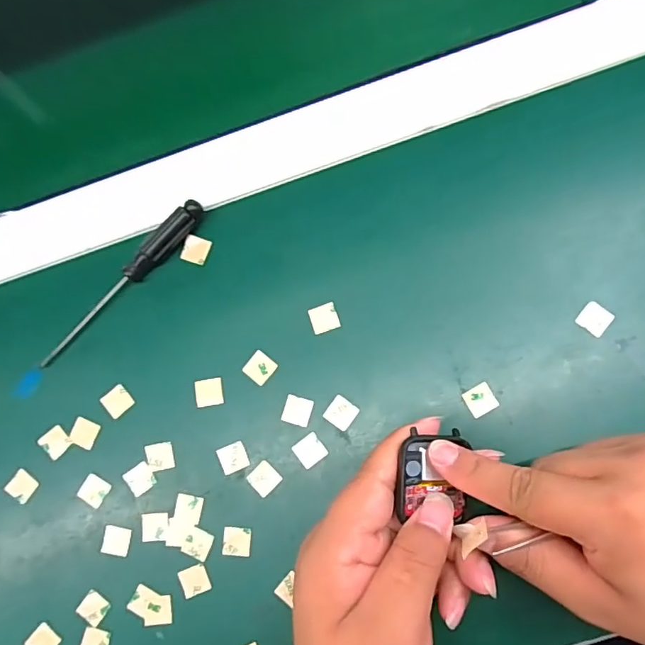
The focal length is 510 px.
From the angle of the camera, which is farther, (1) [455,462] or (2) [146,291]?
(2) [146,291]

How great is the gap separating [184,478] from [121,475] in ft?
0.125

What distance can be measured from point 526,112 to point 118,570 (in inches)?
13.97

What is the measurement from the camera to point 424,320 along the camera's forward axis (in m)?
0.289

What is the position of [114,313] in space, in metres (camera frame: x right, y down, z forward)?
(-0.124, -0.003, 0.324)

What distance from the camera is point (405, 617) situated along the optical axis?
184 millimetres

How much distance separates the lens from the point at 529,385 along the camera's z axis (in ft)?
0.884

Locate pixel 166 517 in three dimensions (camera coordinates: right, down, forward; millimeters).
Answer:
(-89, 114, 290)

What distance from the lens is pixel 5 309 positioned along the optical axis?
0.336 meters

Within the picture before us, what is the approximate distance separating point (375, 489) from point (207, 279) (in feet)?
0.553

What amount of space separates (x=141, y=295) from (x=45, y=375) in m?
0.075

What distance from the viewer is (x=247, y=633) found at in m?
0.268

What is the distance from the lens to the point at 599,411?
0.263 meters

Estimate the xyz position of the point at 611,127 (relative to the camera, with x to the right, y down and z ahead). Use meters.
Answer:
(0.166, -0.110, 0.290)

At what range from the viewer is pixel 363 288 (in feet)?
0.978

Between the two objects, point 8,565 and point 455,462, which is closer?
point 455,462

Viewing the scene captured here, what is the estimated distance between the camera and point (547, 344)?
272mm

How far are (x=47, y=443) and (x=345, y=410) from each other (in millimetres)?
179

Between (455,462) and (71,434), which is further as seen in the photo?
(71,434)

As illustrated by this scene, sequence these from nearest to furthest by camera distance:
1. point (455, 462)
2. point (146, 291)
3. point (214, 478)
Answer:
point (455, 462) < point (214, 478) < point (146, 291)

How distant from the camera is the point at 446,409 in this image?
10.78 inches

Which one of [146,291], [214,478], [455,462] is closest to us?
[455,462]

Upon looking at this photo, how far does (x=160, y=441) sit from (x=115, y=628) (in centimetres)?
10.8
